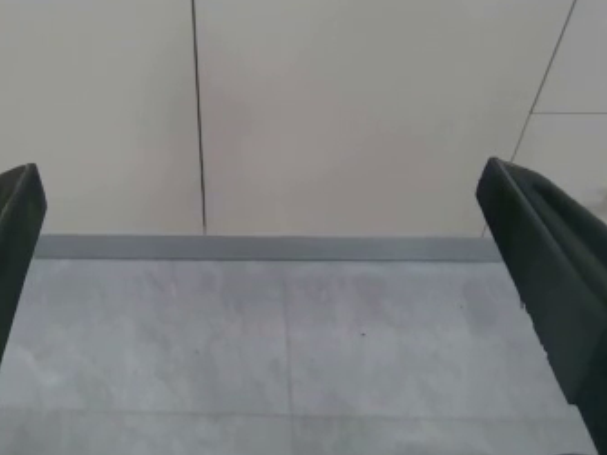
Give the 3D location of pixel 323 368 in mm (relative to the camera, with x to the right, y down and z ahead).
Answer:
(27, 213, 906)

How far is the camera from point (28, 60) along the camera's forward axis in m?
0.676

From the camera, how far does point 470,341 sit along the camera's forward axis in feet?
3.157

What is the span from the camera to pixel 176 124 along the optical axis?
30.11 inches

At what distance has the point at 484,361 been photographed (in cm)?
94.0

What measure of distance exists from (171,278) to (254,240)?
0.159 metres

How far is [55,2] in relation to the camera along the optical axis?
2.056 ft

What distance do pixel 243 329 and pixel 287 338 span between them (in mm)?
71

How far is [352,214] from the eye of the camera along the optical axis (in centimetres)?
91.6

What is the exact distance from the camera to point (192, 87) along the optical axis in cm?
72.6

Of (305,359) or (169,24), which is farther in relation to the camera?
(305,359)

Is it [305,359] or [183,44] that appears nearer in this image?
[183,44]

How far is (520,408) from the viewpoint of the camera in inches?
35.07

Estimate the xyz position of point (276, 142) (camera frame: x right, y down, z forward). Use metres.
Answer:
(-0.039, -0.116, 0.801)

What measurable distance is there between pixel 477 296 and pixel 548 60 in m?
0.423

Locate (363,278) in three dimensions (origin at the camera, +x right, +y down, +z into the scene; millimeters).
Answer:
(98, 86, 1032)

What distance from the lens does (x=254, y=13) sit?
66.0cm

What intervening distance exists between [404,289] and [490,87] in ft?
1.268

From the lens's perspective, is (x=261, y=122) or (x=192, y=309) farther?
(x=192, y=309)

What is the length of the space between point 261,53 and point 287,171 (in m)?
0.194

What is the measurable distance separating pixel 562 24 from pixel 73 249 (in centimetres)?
80.1
